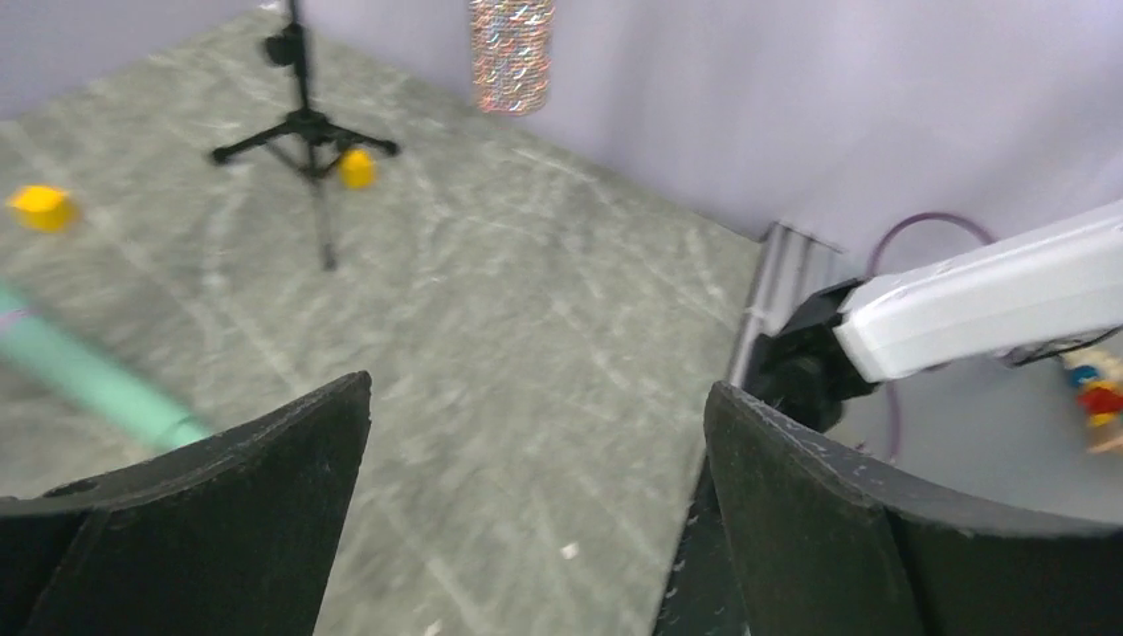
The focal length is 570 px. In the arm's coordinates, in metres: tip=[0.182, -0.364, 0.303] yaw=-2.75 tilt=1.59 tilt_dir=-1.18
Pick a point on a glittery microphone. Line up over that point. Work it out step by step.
Glittery microphone: pixel (501, 73)
Spot straight below the gripper: (443, 629)
Gap right in the image ≈ -0.022 m, ignoring height (the point only appears right of the landing spot because of the viewpoint)
Gap up in the image ≈ 0.184 m
Image right, in the arm's axes = (cos(yaw), sin(yaw)) = (cos(-2.75), sin(-2.75)) = (-0.924, -0.382)
Image up, in the arm's axes = (-sin(yaw), cos(yaw)) = (0.382, -0.924)
Move = gap right × image right + gap up × image up = -0.022 × (-0.924, -0.382) + 0.184 × (0.382, -0.924) = (0.091, -0.162) m
Target = tip + move = (0.182, -0.364) + (0.091, -0.162) = (0.273, -0.526) m
Length of the move = √(0.091² + (-0.162)²) = 0.186 m
Lined up already (within 0.02 m)? 0.186 ≥ 0.02, so no
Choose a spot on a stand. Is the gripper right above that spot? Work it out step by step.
Stand: pixel (306, 122)
Spot straight below the gripper: (443, 629)
Gap right in the image ≈ -0.177 m
Gap up in the image ≈ 0.360 m
Image right, in the arm's axes = (cos(yaw), sin(yaw)) = (cos(-2.75), sin(-2.75)) = (-0.924, -0.382)
Image up, in the arm's axes = (-sin(yaw), cos(yaw)) = (0.382, -0.924)
Move = gap right × image right + gap up × image up = -0.177 × (-0.924, -0.382) + 0.360 × (0.382, -0.924) = (0.301, -0.265) m
Target = tip + move = (0.182, -0.364) + (0.301, -0.265) = (0.483, -0.629) m
Length of the move = √(0.301² + (-0.265)²) = 0.401 m
Lined up (within 0.02 m)? 0.401 ≥ 0.02, so no
